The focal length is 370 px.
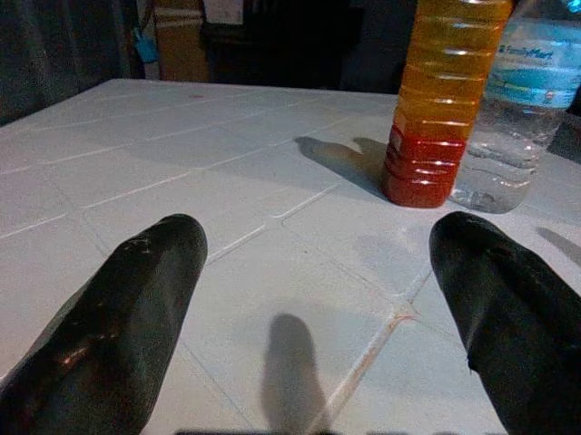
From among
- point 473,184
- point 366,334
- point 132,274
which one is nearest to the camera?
point 132,274

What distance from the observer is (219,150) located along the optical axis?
41.4cm

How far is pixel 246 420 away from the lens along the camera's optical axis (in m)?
0.140

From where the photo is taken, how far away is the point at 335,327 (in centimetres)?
18.8

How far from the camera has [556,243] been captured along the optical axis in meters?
0.289

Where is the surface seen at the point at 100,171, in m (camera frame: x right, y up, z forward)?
(-0.183, 0.041, 0.345)

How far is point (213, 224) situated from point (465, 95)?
8.23 inches

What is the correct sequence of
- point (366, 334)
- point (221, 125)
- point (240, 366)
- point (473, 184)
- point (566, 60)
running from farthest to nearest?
point (221, 125), point (473, 184), point (566, 60), point (366, 334), point (240, 366)

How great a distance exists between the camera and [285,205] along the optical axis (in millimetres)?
306

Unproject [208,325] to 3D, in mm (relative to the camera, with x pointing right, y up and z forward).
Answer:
(-43, -54, 181)

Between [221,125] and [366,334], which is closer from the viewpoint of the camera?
[366,334]

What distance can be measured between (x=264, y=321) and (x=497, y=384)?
0.129m

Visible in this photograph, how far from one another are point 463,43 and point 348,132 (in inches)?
9.91

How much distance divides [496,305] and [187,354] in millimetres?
135

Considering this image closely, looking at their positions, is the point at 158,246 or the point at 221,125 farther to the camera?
the point at 221,125

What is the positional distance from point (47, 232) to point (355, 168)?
0.908 feet

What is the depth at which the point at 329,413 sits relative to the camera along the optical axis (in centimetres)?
14.5

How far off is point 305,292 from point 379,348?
5.2 centimetres

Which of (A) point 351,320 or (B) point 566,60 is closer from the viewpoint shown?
(A) point 351,320

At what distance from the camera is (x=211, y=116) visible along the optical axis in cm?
54.8

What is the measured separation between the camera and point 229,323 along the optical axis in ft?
0.605

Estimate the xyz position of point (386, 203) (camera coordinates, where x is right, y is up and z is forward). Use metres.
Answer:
(0.079, 0.010, 0.323)

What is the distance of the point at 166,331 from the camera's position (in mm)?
79
